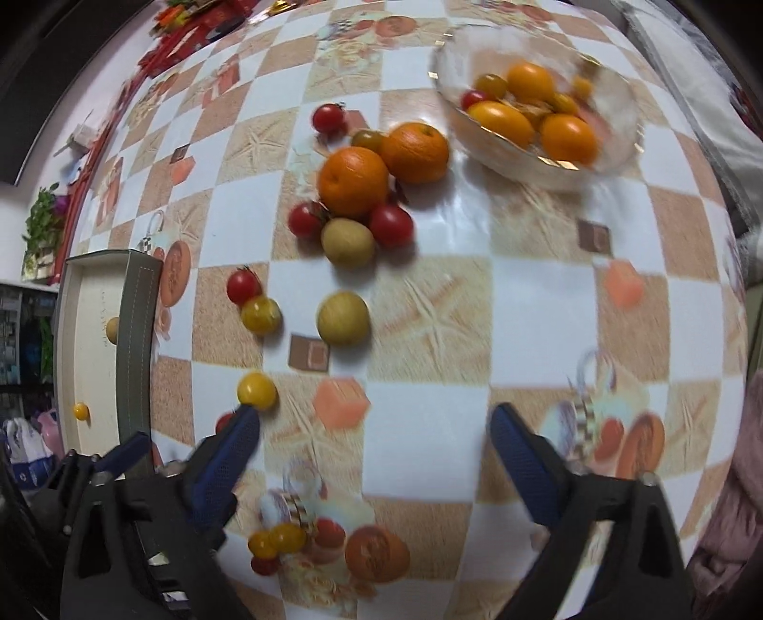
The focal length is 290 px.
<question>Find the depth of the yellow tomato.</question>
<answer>144 mm.</answer>
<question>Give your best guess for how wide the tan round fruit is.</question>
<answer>26 mm.</answer>
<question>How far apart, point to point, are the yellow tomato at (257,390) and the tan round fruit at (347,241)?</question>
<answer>89 mm.</answer>
